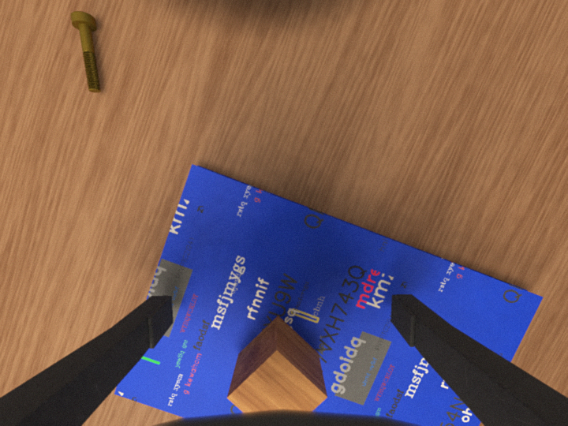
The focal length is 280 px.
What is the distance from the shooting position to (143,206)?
0.141 metres

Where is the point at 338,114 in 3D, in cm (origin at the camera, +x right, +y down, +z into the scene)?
(2.7, -4.8, 13.6)

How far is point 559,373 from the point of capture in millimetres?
152

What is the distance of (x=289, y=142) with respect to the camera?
0.138 m

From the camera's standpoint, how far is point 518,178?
14.0 centimetres

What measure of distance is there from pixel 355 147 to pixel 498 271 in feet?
0.329

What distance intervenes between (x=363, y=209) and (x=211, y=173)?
0.077 meters

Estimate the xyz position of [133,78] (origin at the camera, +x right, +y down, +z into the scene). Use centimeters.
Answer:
(-7.3, -6.5, 13.4)

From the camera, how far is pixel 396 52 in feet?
0.436

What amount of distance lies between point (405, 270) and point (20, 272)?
0.197m

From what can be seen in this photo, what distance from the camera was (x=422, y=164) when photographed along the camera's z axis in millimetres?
139

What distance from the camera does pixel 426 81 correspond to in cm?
13.5

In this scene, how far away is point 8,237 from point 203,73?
13.1 centimetres

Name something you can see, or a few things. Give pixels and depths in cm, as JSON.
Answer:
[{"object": "bolt", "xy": [87, 46], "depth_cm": 12.6}, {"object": "book", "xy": [321, 294], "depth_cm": 13.6}, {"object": "cube", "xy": [278, 372], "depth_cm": 11.0}]

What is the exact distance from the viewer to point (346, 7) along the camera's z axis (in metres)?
0.131
